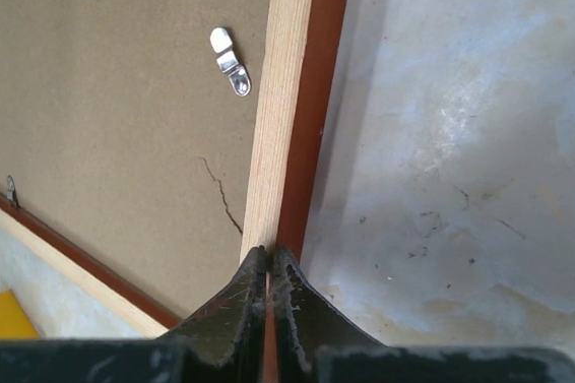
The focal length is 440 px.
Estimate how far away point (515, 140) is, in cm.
11.5
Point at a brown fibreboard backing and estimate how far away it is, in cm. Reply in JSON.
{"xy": [87, 106], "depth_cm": 21.8}
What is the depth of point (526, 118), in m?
0.11
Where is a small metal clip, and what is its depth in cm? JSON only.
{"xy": [231, 66], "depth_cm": 15.6}
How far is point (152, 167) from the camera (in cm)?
20.0
